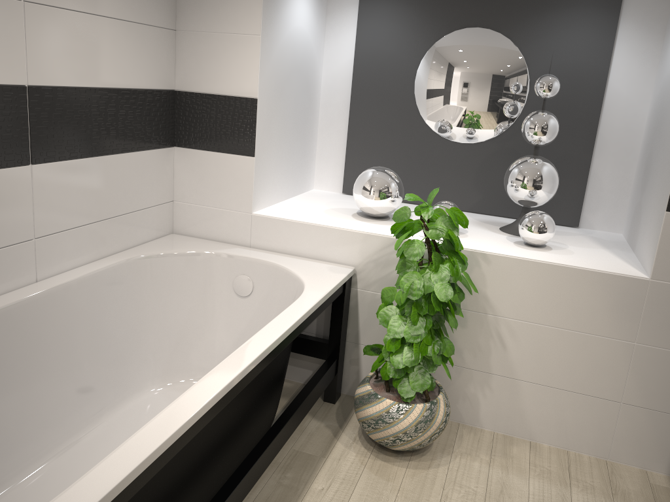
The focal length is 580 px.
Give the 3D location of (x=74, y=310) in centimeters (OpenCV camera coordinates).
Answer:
(-103, 31, 229)

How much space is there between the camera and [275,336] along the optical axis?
192 centimetres

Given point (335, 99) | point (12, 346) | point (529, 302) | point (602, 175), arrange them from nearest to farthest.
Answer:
point (12, 346), point (529, 302), point (602, 175), point (335, 99)

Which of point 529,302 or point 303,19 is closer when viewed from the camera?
point 529,302

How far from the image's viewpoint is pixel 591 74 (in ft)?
9.78

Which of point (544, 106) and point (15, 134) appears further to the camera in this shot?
point (544, 106)

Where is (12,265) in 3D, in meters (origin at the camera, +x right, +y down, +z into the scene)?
(-1.17, 0.12, 2.10)

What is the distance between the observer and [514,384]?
8.57 feet

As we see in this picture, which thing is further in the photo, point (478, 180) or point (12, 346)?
point (478, 180)

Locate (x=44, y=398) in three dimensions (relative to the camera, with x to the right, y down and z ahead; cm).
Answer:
(-109, 62, 217)

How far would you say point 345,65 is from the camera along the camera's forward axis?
341 centimetres

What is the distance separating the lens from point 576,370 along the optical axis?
251 cm

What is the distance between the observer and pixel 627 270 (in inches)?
95.2

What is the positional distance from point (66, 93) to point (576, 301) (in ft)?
7.26

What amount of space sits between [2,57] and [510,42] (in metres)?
2.37

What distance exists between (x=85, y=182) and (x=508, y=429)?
216cm

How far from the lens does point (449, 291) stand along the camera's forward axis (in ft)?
7.42

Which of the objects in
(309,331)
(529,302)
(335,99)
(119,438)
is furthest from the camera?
(335,99)

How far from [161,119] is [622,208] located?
7.94 ft

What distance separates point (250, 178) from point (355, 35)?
3.79 ft

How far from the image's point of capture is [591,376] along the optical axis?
249 cm

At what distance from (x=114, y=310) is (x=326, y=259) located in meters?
0.97

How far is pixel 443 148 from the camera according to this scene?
3304 mm
